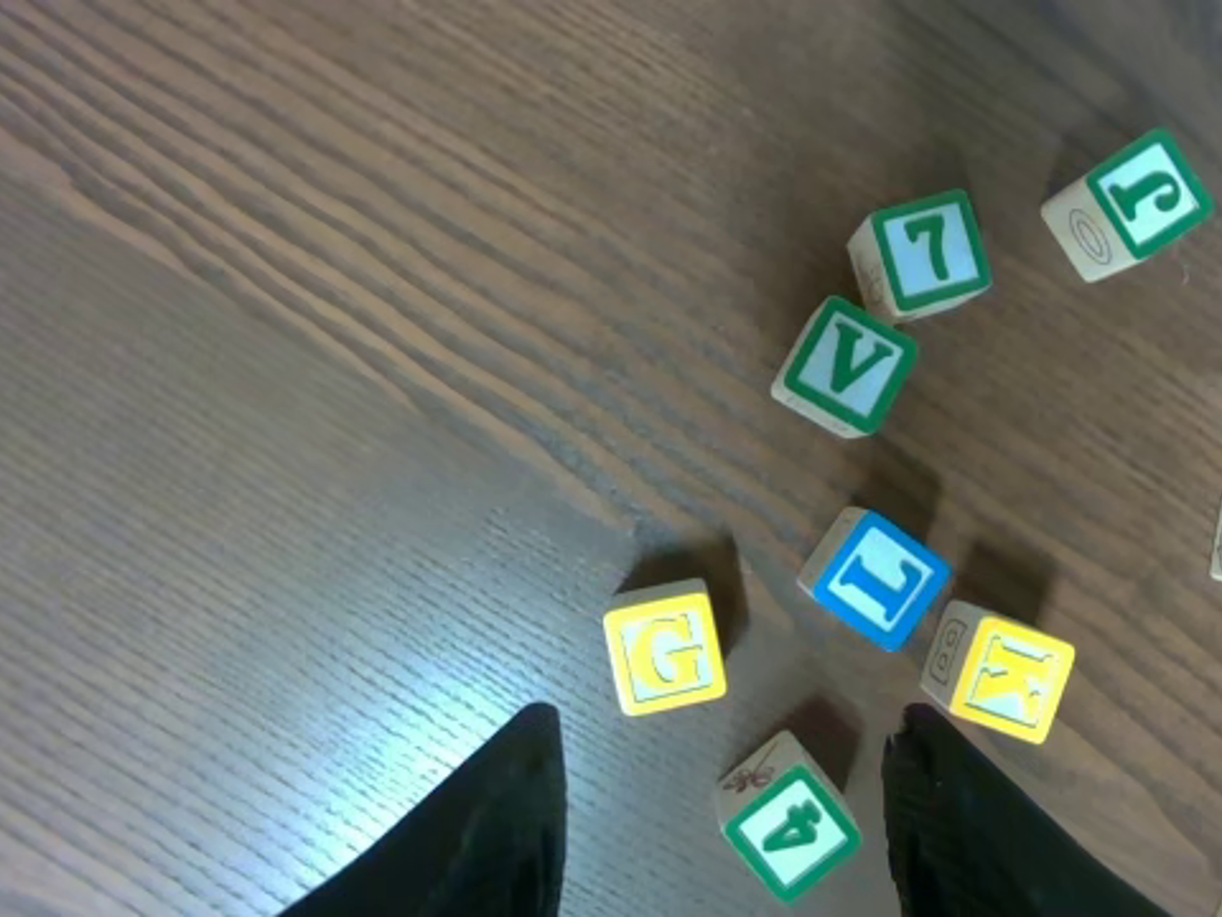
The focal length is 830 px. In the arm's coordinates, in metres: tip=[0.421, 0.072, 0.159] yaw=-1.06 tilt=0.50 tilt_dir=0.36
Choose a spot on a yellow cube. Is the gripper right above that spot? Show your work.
Yellow cube: at (658, 620)
Going straight down, the gripper lands at: (675, 598)
Offset right in the image ≈ -0.005 m
Offset up in the image ≈ -0.006 m
Image right, in the arm's axes = (cos(yaw), sin(yaw)) = (cos(-1.06), sin(-1.06)) = (0.489, -0.872)
Image up, in the arm's axes = (-sin(yaw), cos(yaw)) = (0.872, 0.489)
Move = offset right · image right + offset up · image up = -0.005 · (0.489, -0.872) + (-0.006) · (0.872, 0.489) = (-0.008, 0.001) m
Target = tip + move = (0.421, 0.072) + (-0.008, 0.001) = (0.413, 0.073) m
Distance to move = √((-0.008)² + 0.001²) = 0.008 m
Lined up (within 0.02 m)? 0.008 < 0.02, so yes
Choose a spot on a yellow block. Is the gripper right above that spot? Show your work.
Yellow block: at (1022, 661)
Going straight down, the gripper lands at: (675, 598)
Offset right in the image ≈ 0.100 m
Offset up in the image ≈ -0.018 m
Image right, in the arm's axes = (cos(yaw), sin(yaw)) = (cos(-1.06), sin(-1.06)) = (0.489, -0.872)
Image up, in the arm's axes = (-sin(yaw), cos(yaw)) = (0.872, 0.489)
Move = offset right · image right + offset up · image up = 0.100 · (0.489, -0.872) + (-0.018) · (0.872, 0.489) = (0.033, -0.096) m
Target = tip + move = (0.421, 0.072) + (0.033, -0.096) = (0.454, -0.024) m
Distance to move = √(0.033² + (-0.096)²) = 0.102 m
Lined up (within 0.02 m)? 0.102 ≥ 0.02, so no
